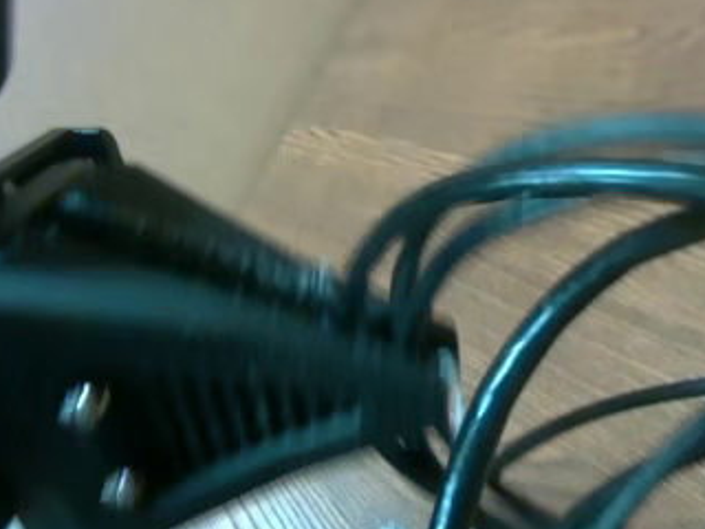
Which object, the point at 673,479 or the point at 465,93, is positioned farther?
the point at 465,93

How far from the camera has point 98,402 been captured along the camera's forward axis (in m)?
0.124

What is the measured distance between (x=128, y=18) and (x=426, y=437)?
78.1 centimetres

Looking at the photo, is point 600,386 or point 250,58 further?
point 250,58

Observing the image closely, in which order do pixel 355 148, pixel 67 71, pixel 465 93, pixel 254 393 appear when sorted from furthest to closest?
pixel 67 71, pixel 355 148, pixel 465 93, pixel 254 393

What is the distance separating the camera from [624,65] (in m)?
0.488

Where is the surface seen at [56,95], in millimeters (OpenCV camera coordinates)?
(-302, -173, 797)

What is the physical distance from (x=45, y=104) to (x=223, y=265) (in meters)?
0.741

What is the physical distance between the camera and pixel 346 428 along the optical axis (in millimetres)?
125

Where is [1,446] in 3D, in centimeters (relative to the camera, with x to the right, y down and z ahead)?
(-5.9, 3.1, 12.9)

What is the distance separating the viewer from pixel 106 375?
12.1cm

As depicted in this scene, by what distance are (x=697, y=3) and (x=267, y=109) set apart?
1.790 feet

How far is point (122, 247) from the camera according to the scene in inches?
5.41

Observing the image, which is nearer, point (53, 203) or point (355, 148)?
point (53, 203)

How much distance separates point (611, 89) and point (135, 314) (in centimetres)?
44.8

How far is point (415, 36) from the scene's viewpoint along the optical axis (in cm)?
75.2

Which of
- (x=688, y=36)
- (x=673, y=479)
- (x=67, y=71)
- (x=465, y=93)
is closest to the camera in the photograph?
(x=673, y=479)

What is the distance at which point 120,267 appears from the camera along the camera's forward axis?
12.8 cm

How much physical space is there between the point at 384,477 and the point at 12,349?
15.59 inches

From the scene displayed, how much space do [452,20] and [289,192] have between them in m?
0.251

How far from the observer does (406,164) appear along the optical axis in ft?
2.134

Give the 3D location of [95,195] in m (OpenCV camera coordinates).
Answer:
(-0.047, -0.013, 0.141)

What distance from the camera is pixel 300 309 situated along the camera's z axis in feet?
0.421
